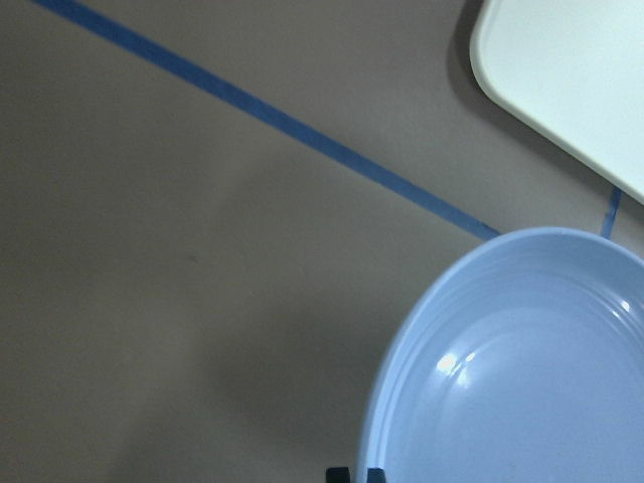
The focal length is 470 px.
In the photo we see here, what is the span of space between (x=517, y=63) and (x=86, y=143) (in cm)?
26.4

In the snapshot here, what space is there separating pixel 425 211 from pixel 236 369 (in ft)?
0.464

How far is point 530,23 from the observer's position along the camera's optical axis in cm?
31.3

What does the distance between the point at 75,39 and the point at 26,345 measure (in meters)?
0.139

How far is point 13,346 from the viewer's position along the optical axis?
20.1 centimetres

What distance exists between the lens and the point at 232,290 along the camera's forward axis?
0.777 feet

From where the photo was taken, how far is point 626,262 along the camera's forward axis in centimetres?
21.2

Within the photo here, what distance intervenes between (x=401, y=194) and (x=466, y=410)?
0.127 meters

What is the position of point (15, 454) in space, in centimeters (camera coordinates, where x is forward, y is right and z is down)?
(19.8, -13.1, 8.9)

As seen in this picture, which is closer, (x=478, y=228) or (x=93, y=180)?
(x=93, y=180)

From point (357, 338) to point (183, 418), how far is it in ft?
0.324

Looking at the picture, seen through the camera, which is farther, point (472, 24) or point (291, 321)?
point (472, 24)

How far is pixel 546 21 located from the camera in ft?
1.049

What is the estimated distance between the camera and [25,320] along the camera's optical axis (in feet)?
0.664

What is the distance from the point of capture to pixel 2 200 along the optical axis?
201 millimetres

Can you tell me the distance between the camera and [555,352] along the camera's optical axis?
8.51 inches

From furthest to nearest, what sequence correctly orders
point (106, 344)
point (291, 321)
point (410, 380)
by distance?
point (291, 321) → point (106, 344) → point (410, 380)

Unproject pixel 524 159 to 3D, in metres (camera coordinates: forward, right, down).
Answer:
(0.312, 0.135, -0.057)

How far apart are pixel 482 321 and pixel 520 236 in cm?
4.1

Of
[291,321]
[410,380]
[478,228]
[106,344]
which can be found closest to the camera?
[410,380]

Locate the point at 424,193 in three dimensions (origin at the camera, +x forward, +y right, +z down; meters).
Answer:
(0.282, 0.061, -0.030)

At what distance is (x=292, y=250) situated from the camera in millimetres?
250

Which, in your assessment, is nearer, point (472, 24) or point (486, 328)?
point (486, 328)
